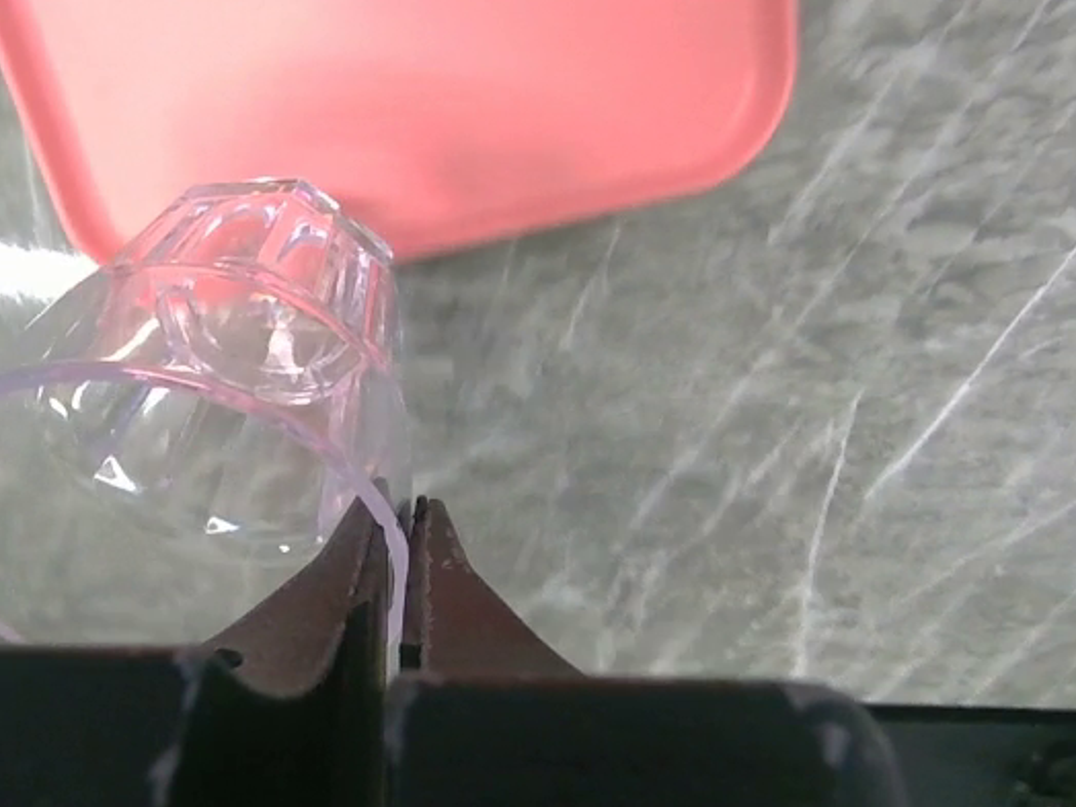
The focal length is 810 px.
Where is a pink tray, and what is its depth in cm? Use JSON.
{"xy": [477, 79], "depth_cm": 23.8}
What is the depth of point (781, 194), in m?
0.267
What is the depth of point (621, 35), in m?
0.238
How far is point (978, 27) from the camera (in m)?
0.254
